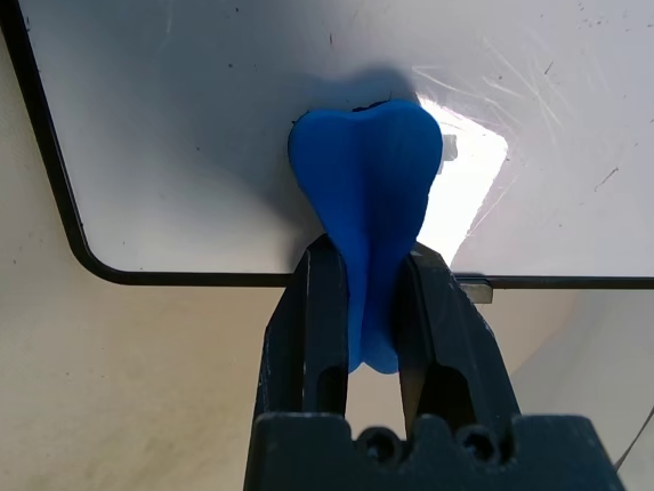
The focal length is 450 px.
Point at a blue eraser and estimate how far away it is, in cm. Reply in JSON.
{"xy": [368, 168], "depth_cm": 10.2}
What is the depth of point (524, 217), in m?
0.136
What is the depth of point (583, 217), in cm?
13.7
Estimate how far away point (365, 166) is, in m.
0.102
